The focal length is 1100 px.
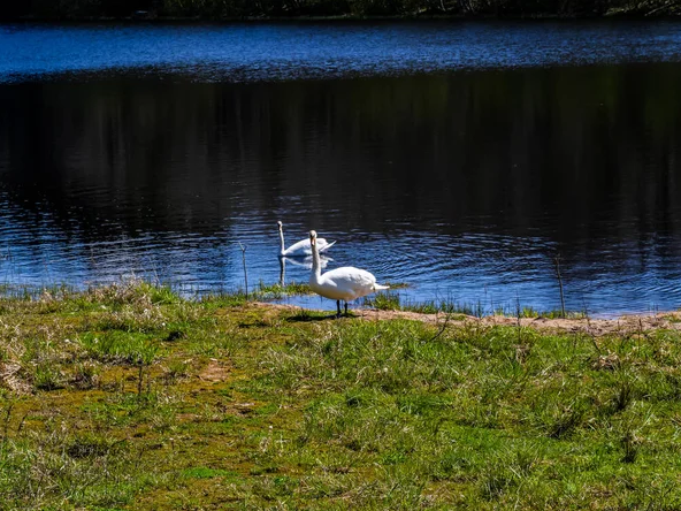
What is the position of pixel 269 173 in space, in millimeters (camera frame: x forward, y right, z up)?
(41412, -2672, 3107)

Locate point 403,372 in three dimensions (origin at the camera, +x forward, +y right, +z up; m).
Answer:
(12.94, 0.74, -1.38)

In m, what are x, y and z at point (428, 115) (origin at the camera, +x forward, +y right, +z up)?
(55.00, 4.42, 7.01)

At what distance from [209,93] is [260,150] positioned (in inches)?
885

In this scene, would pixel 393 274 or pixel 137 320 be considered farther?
pixel 393 274

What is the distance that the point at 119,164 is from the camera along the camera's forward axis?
46608 mm

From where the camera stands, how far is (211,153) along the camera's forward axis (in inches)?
1851

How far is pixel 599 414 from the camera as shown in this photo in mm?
11550

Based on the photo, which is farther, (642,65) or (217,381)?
(642,65)

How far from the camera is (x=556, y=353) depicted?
45.1ft

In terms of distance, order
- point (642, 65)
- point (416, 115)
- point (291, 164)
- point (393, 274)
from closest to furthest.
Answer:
point (393, 274)
point (291, 164)
point (416, 115)
point (642, 65)

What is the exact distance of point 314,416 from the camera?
11.7 meters

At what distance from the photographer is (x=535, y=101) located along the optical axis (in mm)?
57342

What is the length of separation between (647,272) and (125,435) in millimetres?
16123

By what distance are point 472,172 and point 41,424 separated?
29.8 meters

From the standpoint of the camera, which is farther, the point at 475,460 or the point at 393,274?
the point at 393,274

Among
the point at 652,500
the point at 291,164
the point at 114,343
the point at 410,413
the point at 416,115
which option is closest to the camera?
the point at 652,500

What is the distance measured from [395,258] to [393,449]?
15.8 metres

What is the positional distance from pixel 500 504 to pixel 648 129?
40932 millimetres

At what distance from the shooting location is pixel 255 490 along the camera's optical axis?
970 cm

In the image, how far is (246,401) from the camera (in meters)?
12.4

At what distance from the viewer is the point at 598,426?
11.3 meters

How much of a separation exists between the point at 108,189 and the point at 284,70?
40.6m
